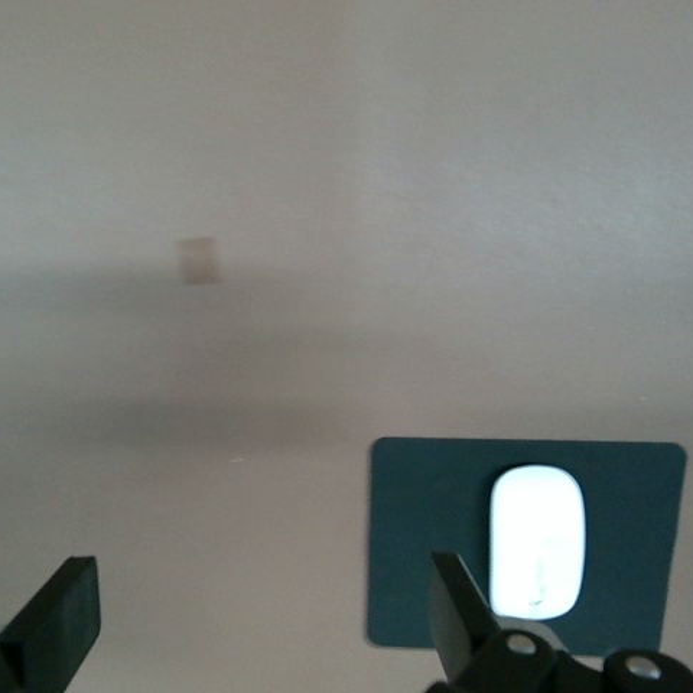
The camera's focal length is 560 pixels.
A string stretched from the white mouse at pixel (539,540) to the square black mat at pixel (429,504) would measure 3 inches.
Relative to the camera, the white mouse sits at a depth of 14 inches.
